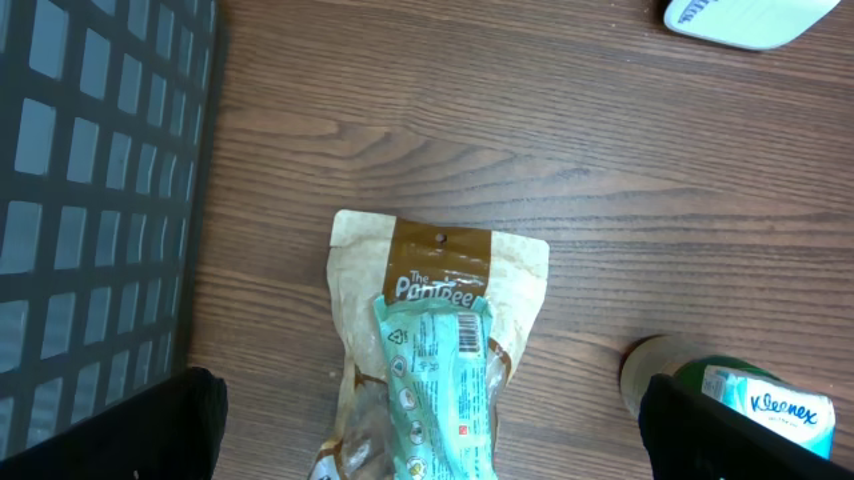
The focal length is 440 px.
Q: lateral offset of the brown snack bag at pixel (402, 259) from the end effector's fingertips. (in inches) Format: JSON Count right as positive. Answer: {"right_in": -0.7}
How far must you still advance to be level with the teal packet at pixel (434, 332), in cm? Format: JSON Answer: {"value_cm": 14.3}
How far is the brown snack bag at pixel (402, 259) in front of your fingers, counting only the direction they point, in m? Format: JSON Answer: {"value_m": 0.186}
